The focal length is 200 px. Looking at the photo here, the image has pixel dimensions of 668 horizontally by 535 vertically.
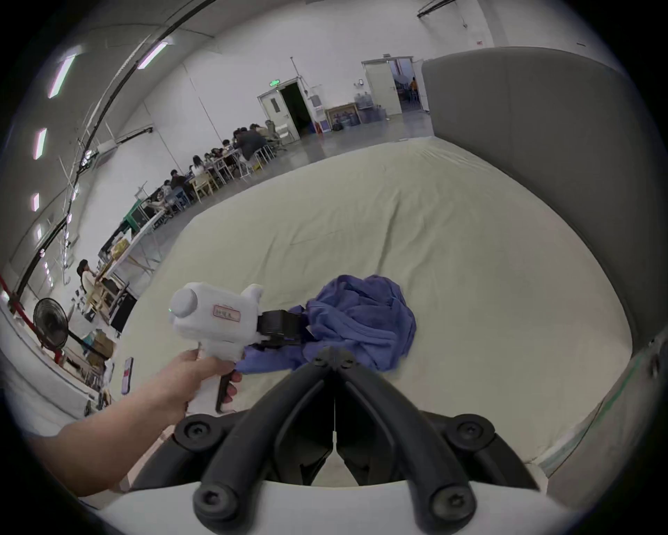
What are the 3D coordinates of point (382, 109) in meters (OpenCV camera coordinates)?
(1.447, -4.705, 4.572)

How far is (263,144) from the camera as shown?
13.752 ft

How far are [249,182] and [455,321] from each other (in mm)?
4326

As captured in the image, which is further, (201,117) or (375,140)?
(201,117)

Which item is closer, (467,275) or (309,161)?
(467,275)

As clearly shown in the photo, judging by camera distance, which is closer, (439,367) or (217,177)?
(439,367)

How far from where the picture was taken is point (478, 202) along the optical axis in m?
0.46

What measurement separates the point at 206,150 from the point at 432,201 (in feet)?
27.92

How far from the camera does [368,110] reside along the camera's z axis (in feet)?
15.18

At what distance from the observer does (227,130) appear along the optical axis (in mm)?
5331

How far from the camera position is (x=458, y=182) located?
560 mm

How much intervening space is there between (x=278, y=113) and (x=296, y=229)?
7.12 meters

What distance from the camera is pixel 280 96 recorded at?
483.4cm

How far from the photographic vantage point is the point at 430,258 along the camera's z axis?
0.40m

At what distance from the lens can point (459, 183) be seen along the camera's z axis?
0.56 m

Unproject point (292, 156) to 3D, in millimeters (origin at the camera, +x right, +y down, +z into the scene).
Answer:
(-975, -2621, 4156)

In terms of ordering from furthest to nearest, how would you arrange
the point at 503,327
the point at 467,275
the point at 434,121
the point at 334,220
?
the point at 434,121, the point at 334,220, the point at 467,275, the point at 503,327

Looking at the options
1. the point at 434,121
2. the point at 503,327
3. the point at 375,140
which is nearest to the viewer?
the point at 503,327

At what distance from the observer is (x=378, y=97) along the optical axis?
190.20 inches

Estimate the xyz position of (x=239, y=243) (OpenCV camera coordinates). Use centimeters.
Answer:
(-37.1, -9.5, 71.9)

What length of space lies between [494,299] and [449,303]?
93 mm

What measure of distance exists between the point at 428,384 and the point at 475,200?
1.713 ft

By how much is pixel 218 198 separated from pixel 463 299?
4.79 m
